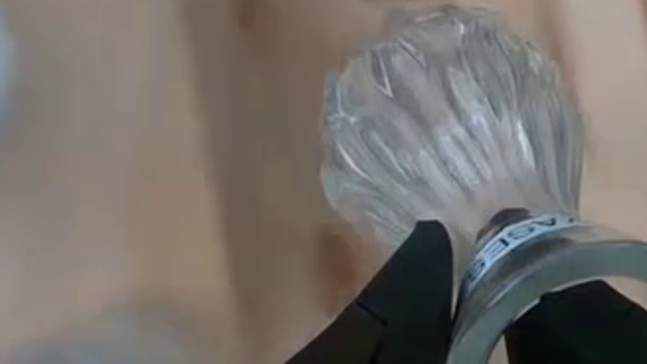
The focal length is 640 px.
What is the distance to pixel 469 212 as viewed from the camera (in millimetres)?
110

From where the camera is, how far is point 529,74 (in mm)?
125

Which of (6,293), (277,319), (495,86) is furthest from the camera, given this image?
(277,319)

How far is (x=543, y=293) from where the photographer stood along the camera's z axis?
0.259 feet

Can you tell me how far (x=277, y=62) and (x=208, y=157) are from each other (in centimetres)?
6.4

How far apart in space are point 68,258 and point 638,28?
24.4cm

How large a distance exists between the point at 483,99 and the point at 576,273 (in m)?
0.050

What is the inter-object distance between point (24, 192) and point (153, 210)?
0.035 metres

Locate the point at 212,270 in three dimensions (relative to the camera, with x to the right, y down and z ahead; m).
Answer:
(-0.032, 0.026, 0.200)

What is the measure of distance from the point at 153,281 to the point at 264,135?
7.4 centimetres

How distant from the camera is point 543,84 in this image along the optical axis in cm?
12.4

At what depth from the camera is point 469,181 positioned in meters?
0.113

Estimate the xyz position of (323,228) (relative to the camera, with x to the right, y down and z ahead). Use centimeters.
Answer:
(0.1, 1.7, 24.9)

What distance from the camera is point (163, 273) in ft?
0.652

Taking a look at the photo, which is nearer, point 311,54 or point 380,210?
point 380,210

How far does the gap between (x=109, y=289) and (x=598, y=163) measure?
0.638ft

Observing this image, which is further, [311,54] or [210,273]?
[311,54]

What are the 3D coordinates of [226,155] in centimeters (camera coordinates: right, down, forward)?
(-3.5, -1.0, 24.7)

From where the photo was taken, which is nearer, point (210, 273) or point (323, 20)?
point (210, 273)

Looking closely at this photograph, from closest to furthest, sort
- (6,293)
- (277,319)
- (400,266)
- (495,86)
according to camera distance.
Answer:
(400,266) → (495,86) → (6,293) → (277,319)

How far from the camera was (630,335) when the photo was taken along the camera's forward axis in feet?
0.209

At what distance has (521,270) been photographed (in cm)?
8.5

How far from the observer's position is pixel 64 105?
0.199 metres
